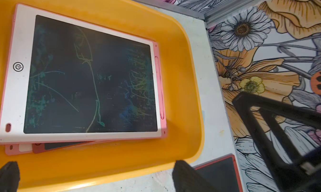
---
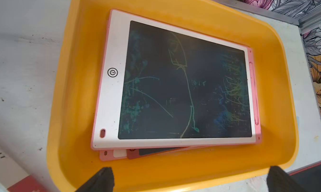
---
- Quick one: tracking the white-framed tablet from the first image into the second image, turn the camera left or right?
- Right.
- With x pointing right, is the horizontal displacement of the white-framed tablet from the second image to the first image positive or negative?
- Negative.
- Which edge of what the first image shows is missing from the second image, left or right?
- Right.
